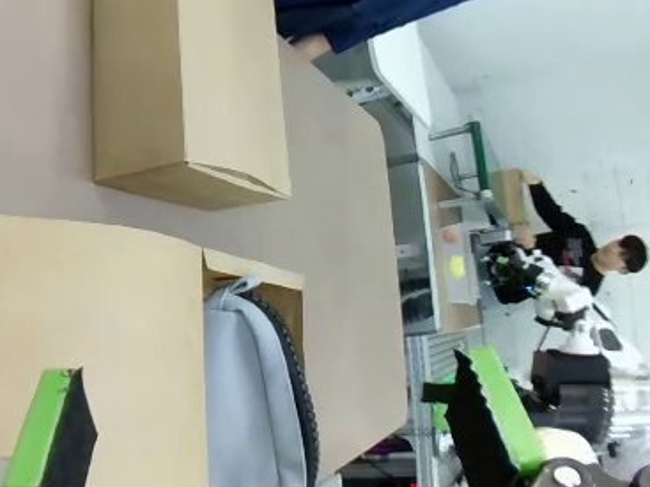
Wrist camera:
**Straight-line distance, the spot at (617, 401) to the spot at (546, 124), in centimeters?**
324.6 centimeters.

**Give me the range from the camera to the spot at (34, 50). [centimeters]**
41.0 centimeters.

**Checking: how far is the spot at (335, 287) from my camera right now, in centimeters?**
90.6 centimeters.

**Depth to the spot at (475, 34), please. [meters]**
3.166 meters.

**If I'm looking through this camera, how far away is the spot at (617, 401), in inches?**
21.8 inches.

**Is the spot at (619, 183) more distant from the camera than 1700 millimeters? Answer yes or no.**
Yes.

